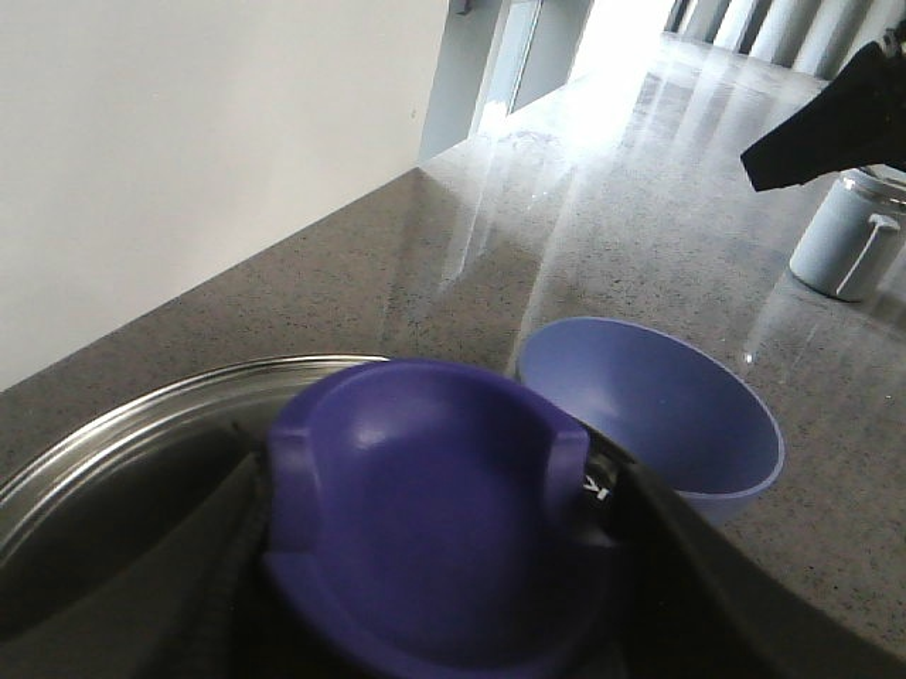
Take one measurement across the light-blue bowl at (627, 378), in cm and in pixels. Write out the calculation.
Actual size ≈ 15.6 cm
Edge pixels: (553, 322), (771, 484)
Apparent size = √((771 - 553)² + (484 - 322)²) = 272 px
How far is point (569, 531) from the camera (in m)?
0.090
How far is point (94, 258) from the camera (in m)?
0.385
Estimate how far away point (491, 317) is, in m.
0.546
